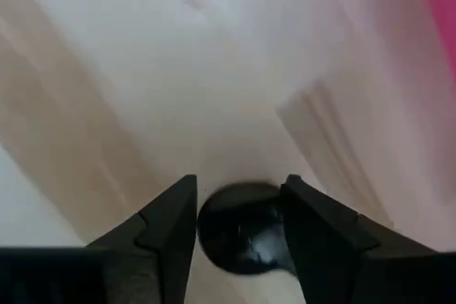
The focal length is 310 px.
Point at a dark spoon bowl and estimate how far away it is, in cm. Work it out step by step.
Pixel: (236, 227)
Edges: (233, 184), (251, 274)
Size in the image = √((251 − 233)² + (274 − 184)²) = 92 px
Physical size ≈ 3.6 cm
Distance from the camera = focal length × physical size / size in the image = 310 × 3.6 / 92 = 12.1 cm
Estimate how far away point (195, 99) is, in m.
0.124
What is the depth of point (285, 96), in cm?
12.9
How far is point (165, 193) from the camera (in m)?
0.086
